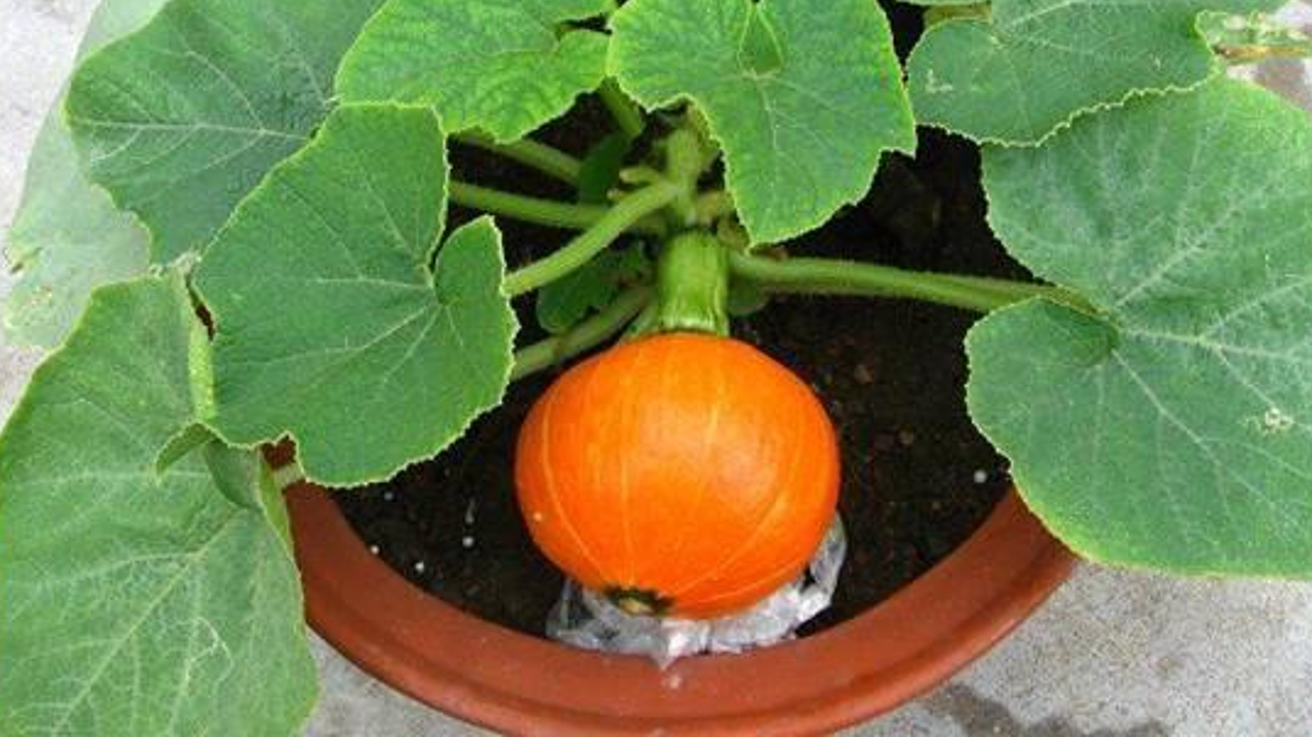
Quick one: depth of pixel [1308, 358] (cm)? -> approx. 109.8 cm
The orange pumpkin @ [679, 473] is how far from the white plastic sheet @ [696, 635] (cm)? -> approx. 12.7 cm
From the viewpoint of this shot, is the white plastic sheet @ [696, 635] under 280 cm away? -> yes
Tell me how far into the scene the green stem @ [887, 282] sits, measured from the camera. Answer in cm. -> approx. 118.1 cm
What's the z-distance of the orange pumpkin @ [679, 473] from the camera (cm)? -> approx. 108.7 cm
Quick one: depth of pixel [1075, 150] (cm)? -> approx. 112.3 cm
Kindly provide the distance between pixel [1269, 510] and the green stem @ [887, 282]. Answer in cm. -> approx. 21.1 cm
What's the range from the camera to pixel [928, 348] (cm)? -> approx. 129.1 cm
